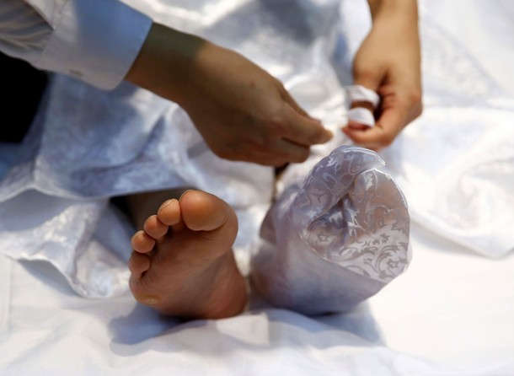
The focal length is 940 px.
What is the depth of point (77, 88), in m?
1.212
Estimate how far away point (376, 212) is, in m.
0.967
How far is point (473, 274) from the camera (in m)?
1.196
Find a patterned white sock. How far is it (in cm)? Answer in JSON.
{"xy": [333, 235], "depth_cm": 100.4}
